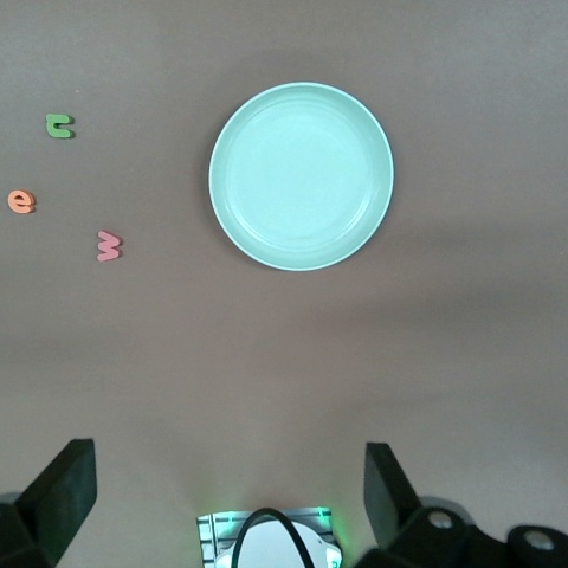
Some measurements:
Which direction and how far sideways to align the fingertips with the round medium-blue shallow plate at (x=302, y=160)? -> Right 5.6 centimetres.
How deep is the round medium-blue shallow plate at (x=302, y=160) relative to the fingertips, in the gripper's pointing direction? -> ~35.7 centimetres.
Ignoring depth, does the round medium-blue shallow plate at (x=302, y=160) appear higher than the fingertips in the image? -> Yes.
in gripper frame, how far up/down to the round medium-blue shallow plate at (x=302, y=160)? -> Up 15.7 centimetres.
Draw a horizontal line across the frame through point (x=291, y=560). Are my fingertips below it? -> No.
